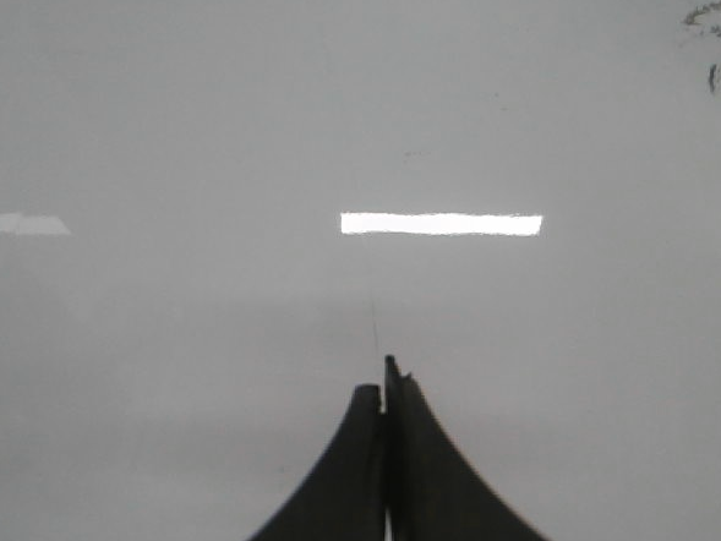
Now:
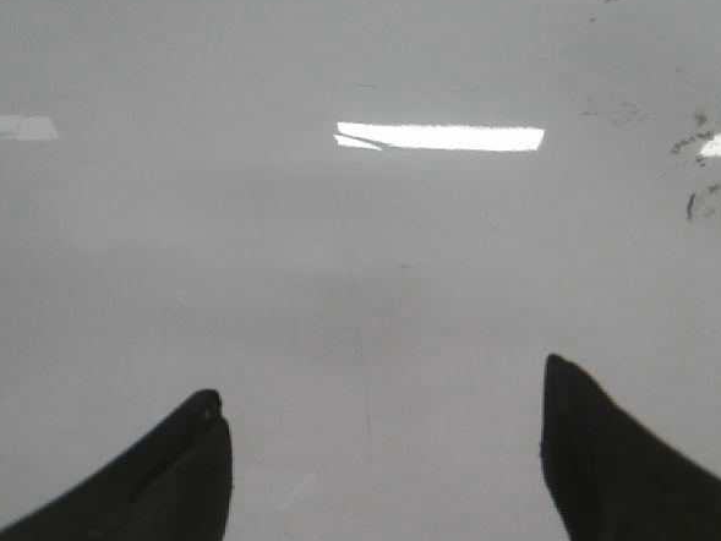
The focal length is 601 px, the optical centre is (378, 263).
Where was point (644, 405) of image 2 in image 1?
[686, 299]
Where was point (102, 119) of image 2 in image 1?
[92, 12]
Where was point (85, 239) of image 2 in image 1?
[67, 136]
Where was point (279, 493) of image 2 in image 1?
[274, 424]
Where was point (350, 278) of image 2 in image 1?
[351, 167]
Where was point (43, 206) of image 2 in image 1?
[26, 103]
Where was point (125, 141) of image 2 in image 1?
[115, 33]
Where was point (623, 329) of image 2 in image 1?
[654, 212]
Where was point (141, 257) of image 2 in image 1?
[126, 153]
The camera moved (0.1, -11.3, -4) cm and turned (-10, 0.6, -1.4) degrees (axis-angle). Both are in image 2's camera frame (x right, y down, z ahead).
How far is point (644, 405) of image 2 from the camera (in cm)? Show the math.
In image 1: (686, 299)
Lens distortion: small
Without the rotation = (686, 299) rotated by (10, -0.6, 1.4) degrees = (680, 201)
Shift in y = 201 - 405 = -204 px
Pixels from centre = 201 - 263 = -62 px
Depth = (focal length * move down - pixels from centre * move ahead) / shift = (601 * (-11.3) - (-62) * (-4)) / (-204) = (-6791.3 - 248) / (-204) = -7039.3 / (-204) = 34.5 cm
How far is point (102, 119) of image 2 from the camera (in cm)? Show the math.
In image 1: (92, 12)
Lens distortion: small
Without the rotation = (92, 12) rotated by (10, -0.6, 1.4) degrees = (64, -132)
Shift in y = -132 - 119 = -251 px
Pixels from centre = -132 - 263 = -395 px
Depth = (focal length * move down - pixels from centre * move ahead) / shift = (601 * (-11.3) - (-395) * (-4)) / (-251) = (-6791.3 - 1580) / (-251) = -8371.3 / (-251) = 33.4 cm
